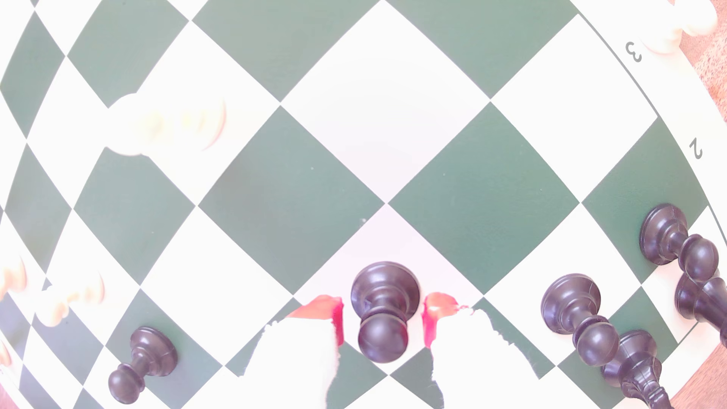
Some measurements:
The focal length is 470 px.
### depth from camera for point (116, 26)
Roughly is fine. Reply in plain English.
Point (116, 26) sits about 11 cm away.

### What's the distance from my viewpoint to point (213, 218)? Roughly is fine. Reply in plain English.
About 12 cm from the camera.

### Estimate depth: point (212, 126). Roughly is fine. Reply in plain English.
Somewhere near 11 cm.

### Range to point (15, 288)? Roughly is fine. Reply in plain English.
It's 13 cm away.

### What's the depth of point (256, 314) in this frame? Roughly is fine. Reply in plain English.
It's about 13 cm away.

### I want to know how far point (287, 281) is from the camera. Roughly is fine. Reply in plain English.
Depth: 13 cm.

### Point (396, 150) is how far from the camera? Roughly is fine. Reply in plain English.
That's 12 cm.

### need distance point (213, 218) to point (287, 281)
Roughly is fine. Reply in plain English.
Roughly 3 cm.

